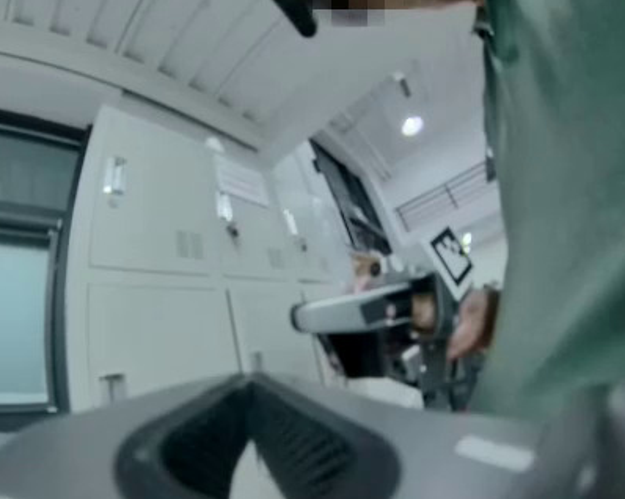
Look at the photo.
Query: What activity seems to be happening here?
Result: Someone seems to be handling gripper-like equipment, but the exact task isn't clear.
Query: Does the camera see point (176, 280) from a shorter distance than point (247, 58)?
Result: yep
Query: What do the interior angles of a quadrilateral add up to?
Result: 360 degrees
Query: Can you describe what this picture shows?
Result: A tilted indoor view shows pale metal lockers with handles, part of a person close by, a hand near some grey and black equipment, and a black-and-white square marker.
Query: distance from camera to the lockers seen at (167, 250) (m)?
Result: 0.42 m
Query: Relative to the camera, is point (270, 142) nearer than point (357, 79)?
Result: nope
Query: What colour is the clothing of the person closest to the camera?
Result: Green
